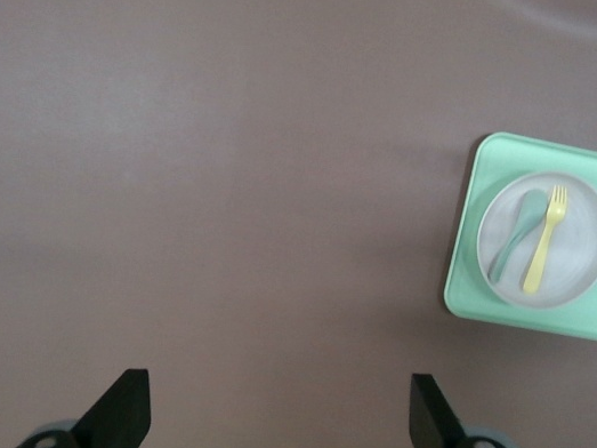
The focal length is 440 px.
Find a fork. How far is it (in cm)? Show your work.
Position in the image: (559, 197)
Edges: (530, 293), (563, 187)
Size in pixels = √((563 − 530)² + (293 − 187)²) = 111 px
Actual size ≈ 15.6 cm
Distance = focal length × actual size ÷ size in pixels = 440 × 15.6 ÷ 111 = 61.8 cm
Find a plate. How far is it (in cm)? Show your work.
Position in the image: (580, 248)
Edges: (544, 173), (544, 308)
Size in pixels = 308 − 173 = 135 px
Actual size ≈ 19.2 cm
Distance = focal length × actual size ÷ size in pixels = 440 × 19.2 ÷ 135 = 62.6 cm
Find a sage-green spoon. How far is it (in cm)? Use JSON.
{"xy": [534, 206], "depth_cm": 61.5}
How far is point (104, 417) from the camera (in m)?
0.119
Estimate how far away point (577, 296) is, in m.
0.626
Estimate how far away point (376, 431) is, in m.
0.659
